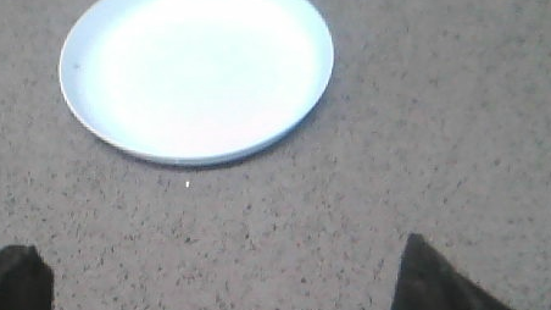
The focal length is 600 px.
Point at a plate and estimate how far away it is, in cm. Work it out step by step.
Location: (191, 66)
Edge pixels: (60, 66), (332, 66)
Apparent size = 332 - 60 = 272 px
Physical size ≈ 18.0 cm
Distance from the camera = focal length × physical size / apparent size = 600 × 18.0 / 272 = 39.7 cm
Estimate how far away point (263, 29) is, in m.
0.435
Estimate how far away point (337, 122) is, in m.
0.382
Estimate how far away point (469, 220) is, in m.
0.333
